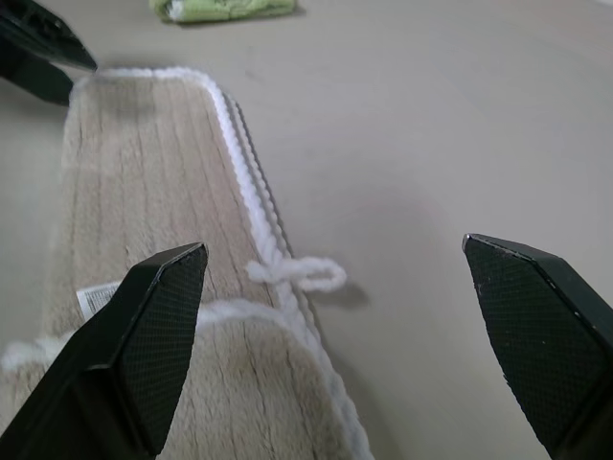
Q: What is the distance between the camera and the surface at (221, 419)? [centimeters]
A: It's roughly 13.1 cm from the lens.
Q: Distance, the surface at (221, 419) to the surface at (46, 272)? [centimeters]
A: Estimated: 11.5 cm.
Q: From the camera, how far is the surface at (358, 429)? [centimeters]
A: 13.3 cm.
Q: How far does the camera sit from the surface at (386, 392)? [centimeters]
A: About 14.5 cm from the camera.
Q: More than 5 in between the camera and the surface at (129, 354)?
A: Nope.
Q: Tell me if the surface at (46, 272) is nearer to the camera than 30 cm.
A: Yep.
